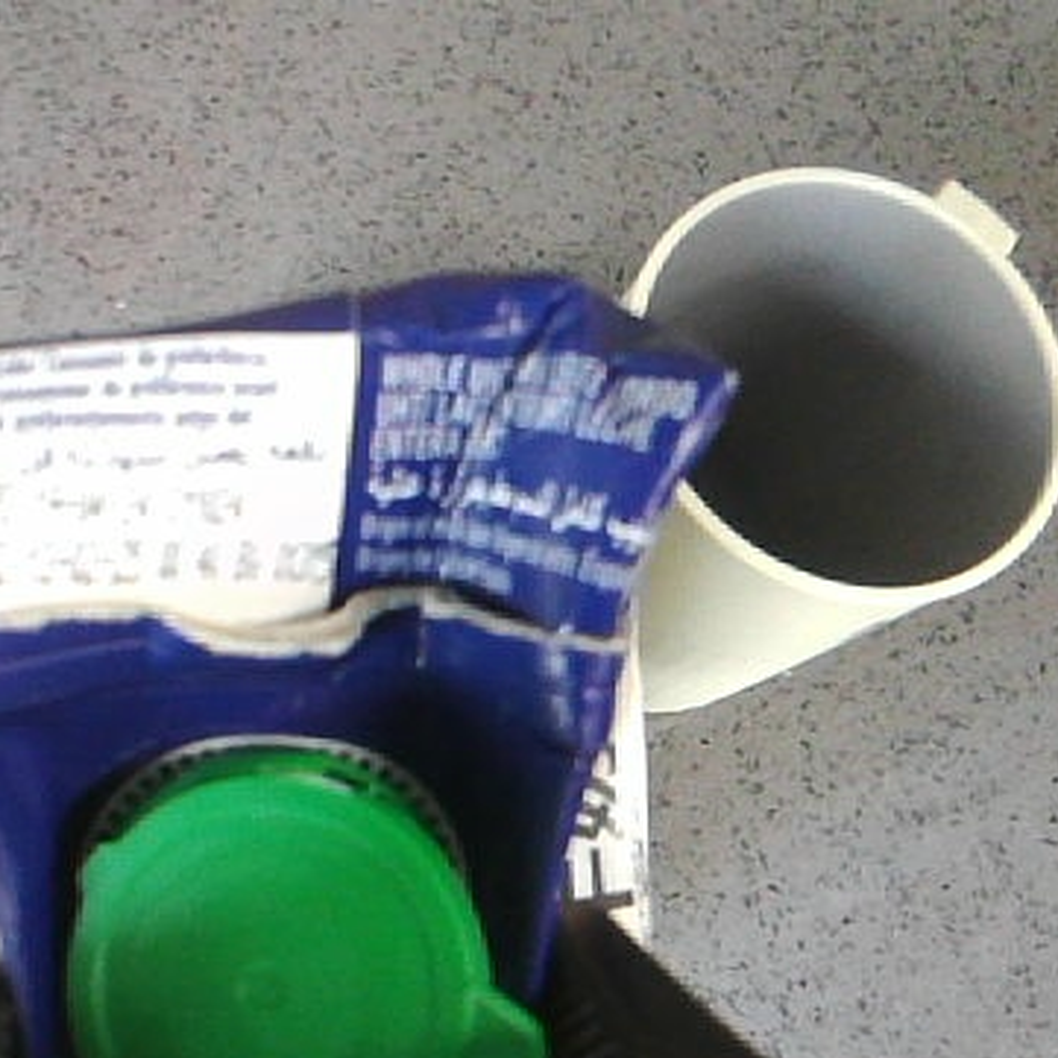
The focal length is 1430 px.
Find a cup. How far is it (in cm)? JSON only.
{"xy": [827, 540], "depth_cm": 31.6}
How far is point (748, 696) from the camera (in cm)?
33.9
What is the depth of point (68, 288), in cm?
34.3
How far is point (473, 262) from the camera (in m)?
0.36
